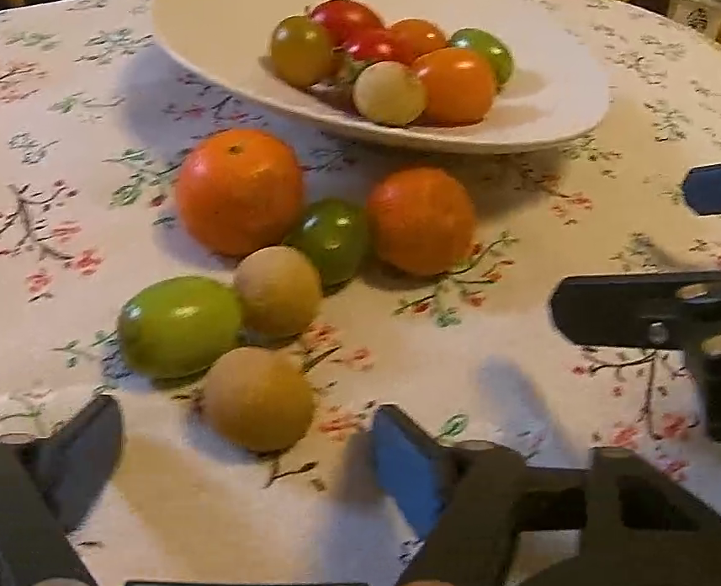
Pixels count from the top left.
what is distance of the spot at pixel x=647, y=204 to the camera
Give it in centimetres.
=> 26.7cm
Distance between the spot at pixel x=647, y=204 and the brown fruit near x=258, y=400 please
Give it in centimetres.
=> 20.8cm
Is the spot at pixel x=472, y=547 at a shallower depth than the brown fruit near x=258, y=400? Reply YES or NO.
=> YES
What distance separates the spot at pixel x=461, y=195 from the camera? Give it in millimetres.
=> 204mm
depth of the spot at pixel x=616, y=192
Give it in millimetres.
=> 270mm
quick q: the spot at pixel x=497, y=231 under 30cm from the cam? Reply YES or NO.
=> YES
